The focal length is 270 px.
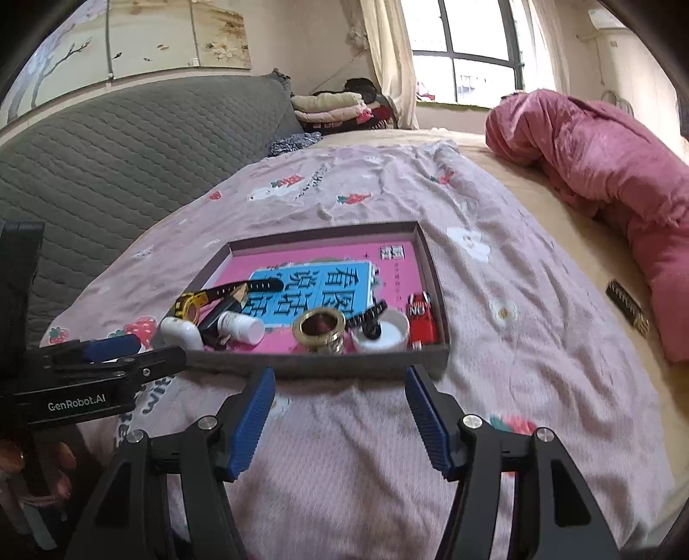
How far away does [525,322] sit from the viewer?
226 mm

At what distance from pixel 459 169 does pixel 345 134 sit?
1297 millimetres

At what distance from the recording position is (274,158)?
3.233 ft

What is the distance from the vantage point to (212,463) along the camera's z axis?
0.057 m

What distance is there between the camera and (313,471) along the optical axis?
16.1cm

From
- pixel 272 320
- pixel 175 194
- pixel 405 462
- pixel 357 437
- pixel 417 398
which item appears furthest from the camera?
pixel 175 194

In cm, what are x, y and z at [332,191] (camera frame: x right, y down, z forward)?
(-2.3, -25.2, 57.1)

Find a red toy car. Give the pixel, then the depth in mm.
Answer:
[421, 325], 221 mm

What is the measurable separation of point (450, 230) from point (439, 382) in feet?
0.896

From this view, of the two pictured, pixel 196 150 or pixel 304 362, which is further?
pixel 196 150

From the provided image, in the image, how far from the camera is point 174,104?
2.162 feet

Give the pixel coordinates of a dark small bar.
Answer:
[625,308]

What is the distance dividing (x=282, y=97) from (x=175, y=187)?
46.86 inches

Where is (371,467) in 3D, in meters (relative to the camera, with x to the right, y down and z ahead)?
(0.021, 0.115, 0.156)

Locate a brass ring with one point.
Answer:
[320,329]

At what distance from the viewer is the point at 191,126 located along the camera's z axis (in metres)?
0.767

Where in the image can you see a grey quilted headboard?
(108, 163)

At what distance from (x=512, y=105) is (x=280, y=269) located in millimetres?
937

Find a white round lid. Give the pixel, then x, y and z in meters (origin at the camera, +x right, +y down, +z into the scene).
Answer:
(386, 336), at (0.038, 0.030, 0.226)

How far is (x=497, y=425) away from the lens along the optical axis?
143 millimetres

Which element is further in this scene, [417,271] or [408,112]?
[408,112]

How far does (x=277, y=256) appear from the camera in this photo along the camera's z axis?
1.283ft

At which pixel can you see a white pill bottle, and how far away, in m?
(241, 326), 0.243 m
